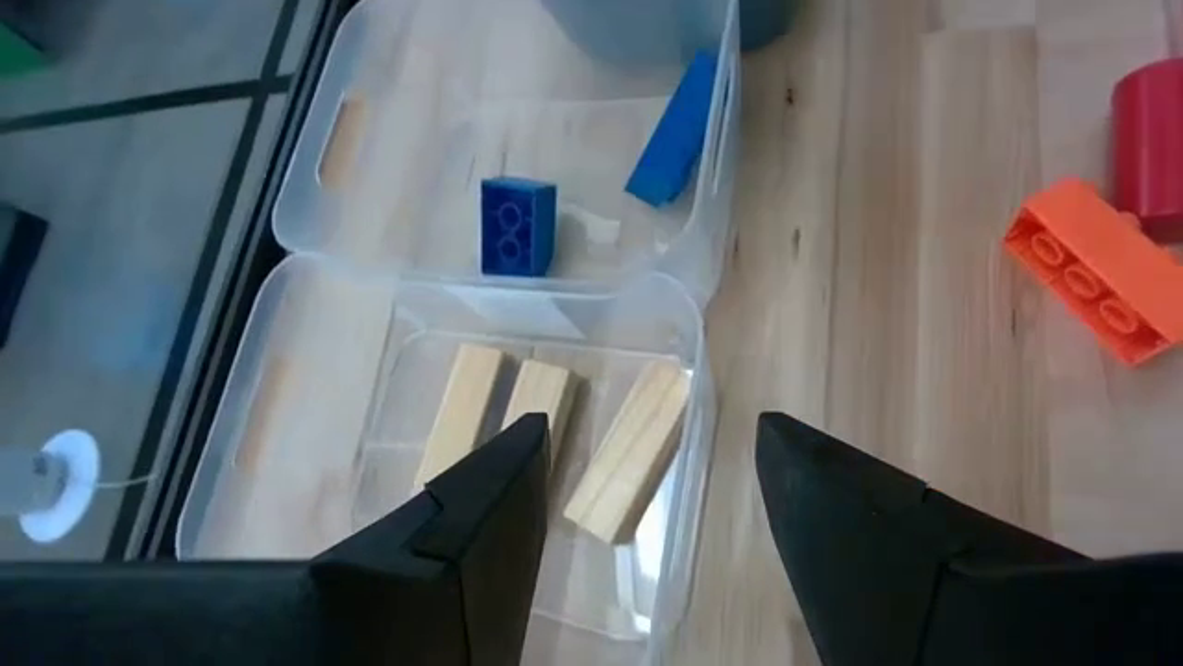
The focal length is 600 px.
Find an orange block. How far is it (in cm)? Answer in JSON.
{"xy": [1078, 243], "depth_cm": 20.2}
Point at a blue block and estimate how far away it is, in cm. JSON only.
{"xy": [520, 202], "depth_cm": 28.6}
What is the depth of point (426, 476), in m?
0.275
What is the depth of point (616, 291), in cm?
22.1
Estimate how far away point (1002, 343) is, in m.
0.230
